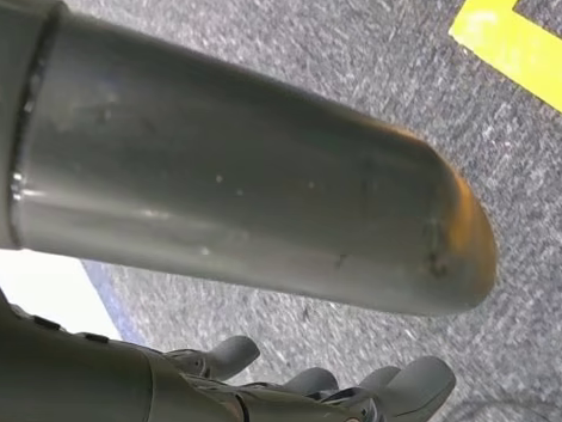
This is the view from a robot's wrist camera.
Q: Estimate the true distance between pixel (x=343, y=43) and pixel (x=239, y=305).
A) 47.2in
B) 23.4in
C) 95.3in
A: B) 23.4in
Q: Compute the depth difference, pixel (x=143, y=8) minus pixel (x=496, y=84).
A) 15.0in
B) 27.0in
C) 48.6in
D) 8.3in
A: B) 27.0in
Q: How do pixel (x=343, y=43) and pixel (x=500, y=65) compare, which is closer to the camera?
A) pixel (x=500, y=65)
B) pixel (x=343, y=43)
A: A) pixel (x=500, y=65)
Q: How far is pixel (x=507, y=56) from me, looking through this camera?
A) 100.0in
B) 51.1in
C) 26.2in
D) 195.6in
A: C) 26.2in
